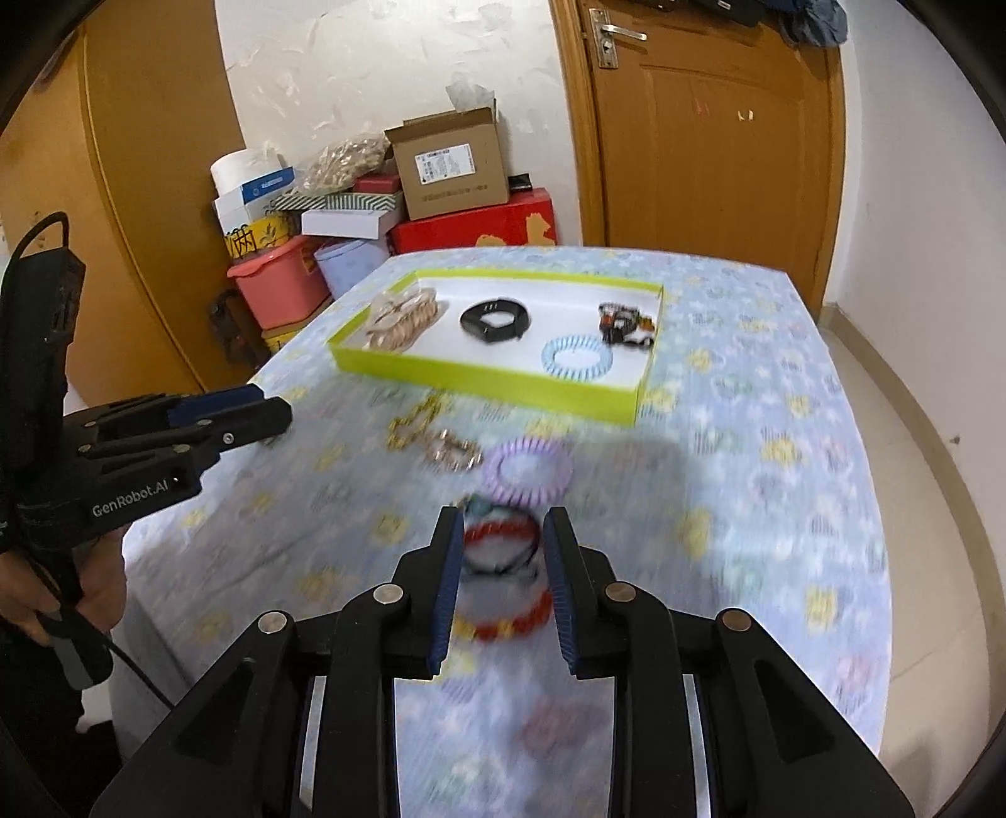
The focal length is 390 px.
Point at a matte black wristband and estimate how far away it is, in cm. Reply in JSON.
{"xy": [473, 319], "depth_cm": 33.6}
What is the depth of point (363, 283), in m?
0.516
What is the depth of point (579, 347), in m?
0.308
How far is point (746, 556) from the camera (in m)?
0.166
